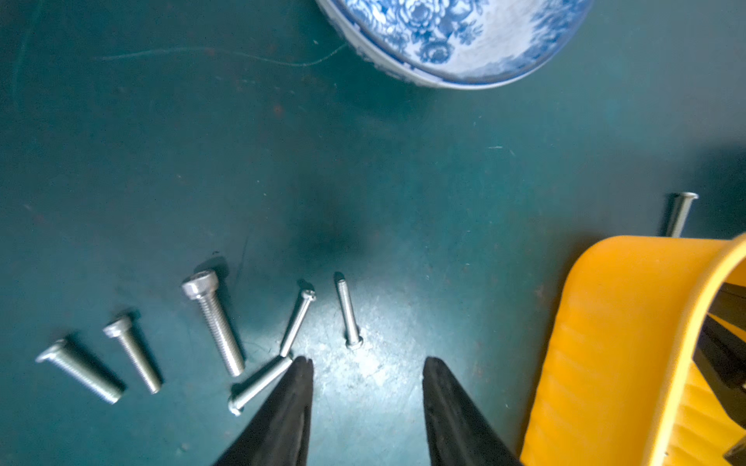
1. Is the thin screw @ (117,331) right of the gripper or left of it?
left
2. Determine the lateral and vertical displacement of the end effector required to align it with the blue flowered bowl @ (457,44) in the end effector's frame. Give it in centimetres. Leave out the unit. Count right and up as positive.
(+4.0, +10.3)
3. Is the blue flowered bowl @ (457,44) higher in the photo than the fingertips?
yes
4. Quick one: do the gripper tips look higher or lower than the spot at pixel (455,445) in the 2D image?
higher
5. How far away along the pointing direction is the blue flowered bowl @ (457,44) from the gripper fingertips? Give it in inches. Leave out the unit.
3.1
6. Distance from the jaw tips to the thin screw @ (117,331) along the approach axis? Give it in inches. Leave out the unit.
0.7
